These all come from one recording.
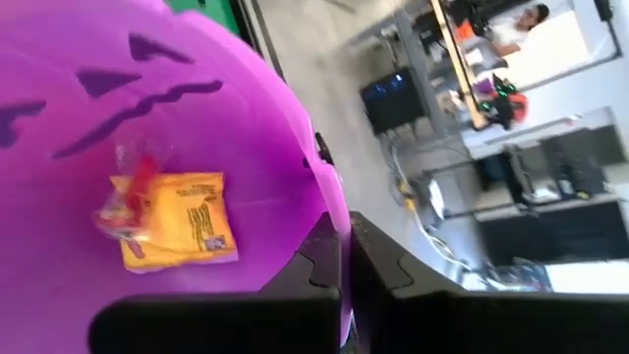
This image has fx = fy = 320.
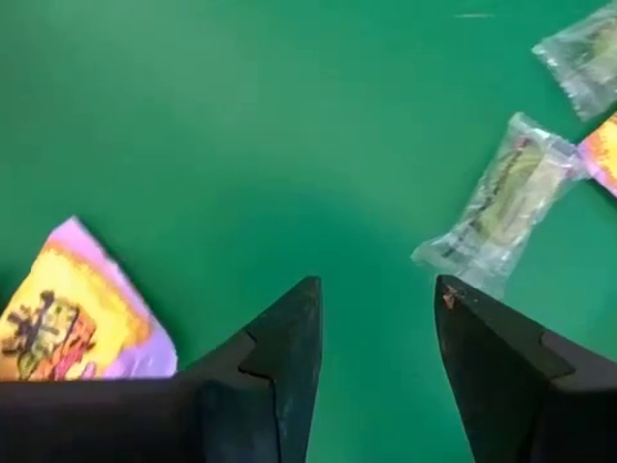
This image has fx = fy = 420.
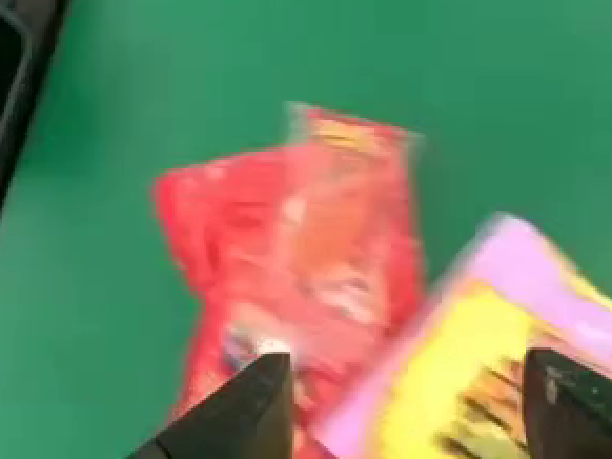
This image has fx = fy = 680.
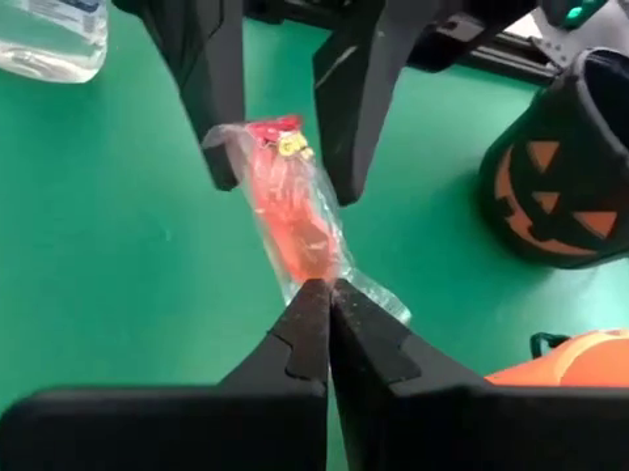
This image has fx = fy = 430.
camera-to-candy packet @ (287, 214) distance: 11.1cm
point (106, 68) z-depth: 32.1cm
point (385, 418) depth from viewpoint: 6.4cm
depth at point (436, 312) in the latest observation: 35.0cm
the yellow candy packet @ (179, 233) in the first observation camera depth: 15.2cm
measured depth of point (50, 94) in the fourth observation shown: 29.1cm
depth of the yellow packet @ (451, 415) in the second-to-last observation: 17.7cm
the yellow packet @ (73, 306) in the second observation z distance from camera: 16.2cm
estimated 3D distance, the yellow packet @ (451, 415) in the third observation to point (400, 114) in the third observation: 8.9cm
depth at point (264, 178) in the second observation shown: 17.1cm
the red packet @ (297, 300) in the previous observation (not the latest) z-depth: 18.4cm
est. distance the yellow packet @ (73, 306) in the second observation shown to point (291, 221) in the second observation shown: 8.8cm
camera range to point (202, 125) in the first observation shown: 14.9cm
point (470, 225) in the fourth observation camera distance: 41.6cm
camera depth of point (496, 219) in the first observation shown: 413.0cm
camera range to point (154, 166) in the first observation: 15.8cm
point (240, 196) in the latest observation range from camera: 31.9cm
